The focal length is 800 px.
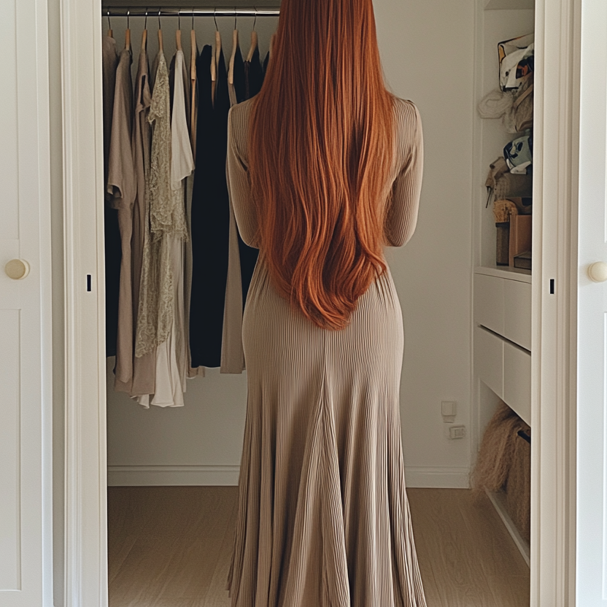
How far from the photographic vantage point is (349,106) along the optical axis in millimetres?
1689

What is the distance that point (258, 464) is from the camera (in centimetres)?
184

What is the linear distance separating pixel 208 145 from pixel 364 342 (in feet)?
4.04

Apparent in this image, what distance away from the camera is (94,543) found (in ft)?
7.12

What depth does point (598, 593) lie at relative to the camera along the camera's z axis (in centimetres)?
196

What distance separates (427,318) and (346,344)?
1.53 m

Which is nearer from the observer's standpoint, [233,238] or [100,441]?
[100,441]

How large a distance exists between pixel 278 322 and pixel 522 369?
0.91 m

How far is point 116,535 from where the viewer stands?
2.81 metres

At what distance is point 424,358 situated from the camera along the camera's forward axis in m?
3.25

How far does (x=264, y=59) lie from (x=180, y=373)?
120 cm

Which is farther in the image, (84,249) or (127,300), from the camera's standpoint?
(127,300)

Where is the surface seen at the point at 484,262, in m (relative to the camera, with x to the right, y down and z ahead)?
(0.71, -0.16, 3.12)

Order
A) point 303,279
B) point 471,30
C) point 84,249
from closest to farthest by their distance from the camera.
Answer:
point 303,279 → point 84,249 → point 471,30

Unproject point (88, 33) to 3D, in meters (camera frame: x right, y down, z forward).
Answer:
(-0.56, -0.70, 2.11)

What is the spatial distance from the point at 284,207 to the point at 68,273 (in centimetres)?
71

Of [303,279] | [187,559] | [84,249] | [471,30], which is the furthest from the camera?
[471,30]

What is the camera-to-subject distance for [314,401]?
5.81 feet

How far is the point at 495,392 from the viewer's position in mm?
2993

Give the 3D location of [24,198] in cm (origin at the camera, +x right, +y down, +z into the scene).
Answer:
(-69, -26, 202)

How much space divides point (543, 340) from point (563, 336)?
0.17 ft

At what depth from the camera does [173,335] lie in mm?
2718
